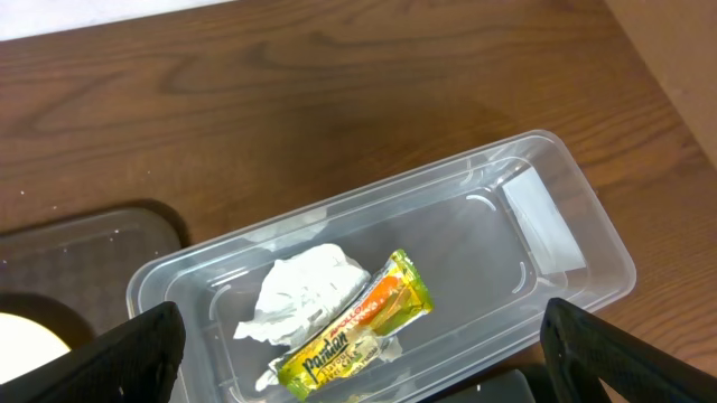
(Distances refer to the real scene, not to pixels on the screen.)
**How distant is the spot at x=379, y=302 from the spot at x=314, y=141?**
about 171 mm

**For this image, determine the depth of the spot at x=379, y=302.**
about 281 mm

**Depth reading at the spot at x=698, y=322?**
about 348 mm

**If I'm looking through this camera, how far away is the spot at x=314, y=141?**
about 363 mm

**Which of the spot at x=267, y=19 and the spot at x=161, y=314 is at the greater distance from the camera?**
the spot at x=267, y=19

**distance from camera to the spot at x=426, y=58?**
about 407 mm

